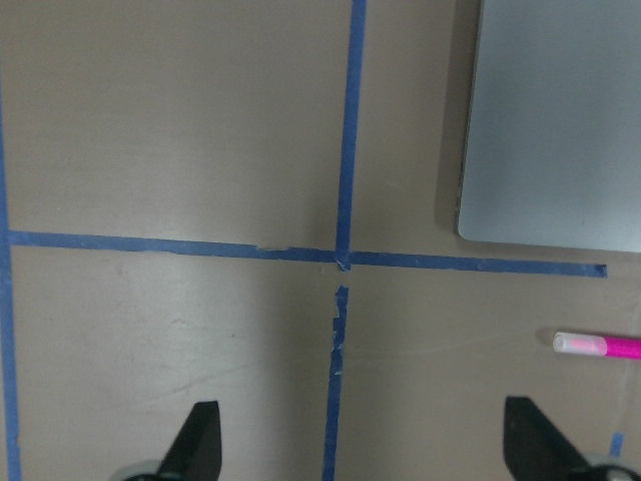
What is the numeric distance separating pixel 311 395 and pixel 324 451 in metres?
0.049

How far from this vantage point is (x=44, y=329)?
0.337 m

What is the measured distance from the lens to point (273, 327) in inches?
13.75

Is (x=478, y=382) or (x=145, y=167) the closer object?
(x=145, y=167)

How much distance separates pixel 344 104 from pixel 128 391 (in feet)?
0.868

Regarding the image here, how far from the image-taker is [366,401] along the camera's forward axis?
1.197ft

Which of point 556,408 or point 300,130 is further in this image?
point 556,408

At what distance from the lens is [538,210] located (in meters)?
0.341

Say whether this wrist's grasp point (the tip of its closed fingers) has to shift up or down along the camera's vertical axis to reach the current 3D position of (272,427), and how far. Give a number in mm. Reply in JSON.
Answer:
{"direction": "down", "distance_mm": 87}

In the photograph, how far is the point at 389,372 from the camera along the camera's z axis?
1.188 ft

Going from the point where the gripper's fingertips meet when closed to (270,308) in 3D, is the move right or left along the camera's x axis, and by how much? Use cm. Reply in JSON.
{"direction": "left", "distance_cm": 5.1}

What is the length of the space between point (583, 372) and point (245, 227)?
29.2cm

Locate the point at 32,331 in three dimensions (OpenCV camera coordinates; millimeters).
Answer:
(-211, 65, 337)

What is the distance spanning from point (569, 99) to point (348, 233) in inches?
7.20

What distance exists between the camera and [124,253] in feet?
1.089

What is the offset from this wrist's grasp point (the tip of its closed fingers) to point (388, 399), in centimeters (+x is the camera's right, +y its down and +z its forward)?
(3.9, 6.6, 20.6)

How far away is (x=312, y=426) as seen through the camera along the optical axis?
36.5cm

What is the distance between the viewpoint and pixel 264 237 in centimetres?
33.8

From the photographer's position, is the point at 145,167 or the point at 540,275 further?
the point at 540,275

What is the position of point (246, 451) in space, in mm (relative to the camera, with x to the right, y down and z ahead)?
(-60, 164, 365)

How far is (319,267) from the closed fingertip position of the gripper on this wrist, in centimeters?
18.9

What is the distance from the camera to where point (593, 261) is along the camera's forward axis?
0.358m

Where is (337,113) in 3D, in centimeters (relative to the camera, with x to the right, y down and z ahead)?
(1.0, -9.0, 32.6)

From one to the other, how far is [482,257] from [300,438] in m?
0.200

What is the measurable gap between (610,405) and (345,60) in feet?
1.135
